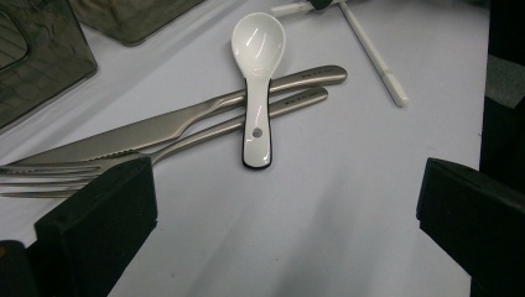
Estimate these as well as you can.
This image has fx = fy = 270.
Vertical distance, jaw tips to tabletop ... 0.04 m
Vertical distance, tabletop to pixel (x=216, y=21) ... 0.00 m
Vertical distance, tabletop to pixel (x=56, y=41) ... 0.03 m
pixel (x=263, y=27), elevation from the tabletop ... 0.02 m
